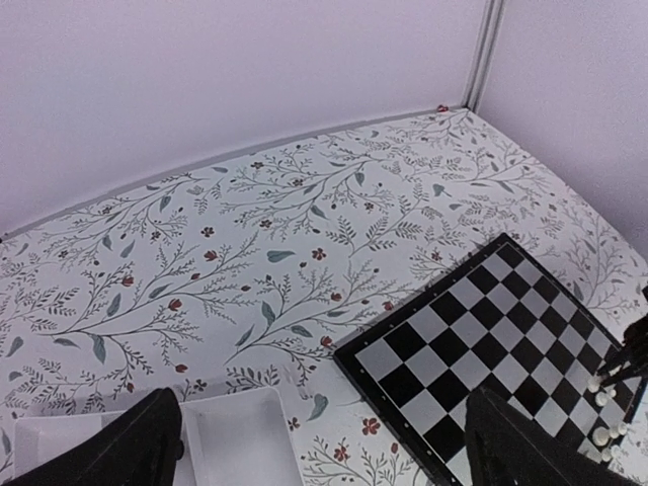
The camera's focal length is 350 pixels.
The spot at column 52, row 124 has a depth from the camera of 364 mm.
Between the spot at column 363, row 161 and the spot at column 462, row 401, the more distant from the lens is the spot at column 363, row 161.
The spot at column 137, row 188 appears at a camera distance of 473 mm.
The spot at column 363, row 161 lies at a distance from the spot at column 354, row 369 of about 334 mm.
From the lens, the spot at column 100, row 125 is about 409 mm away.
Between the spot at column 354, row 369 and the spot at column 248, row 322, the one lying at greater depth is the spot at column 248, row 322.
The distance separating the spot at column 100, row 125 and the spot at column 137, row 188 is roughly 114 mm.
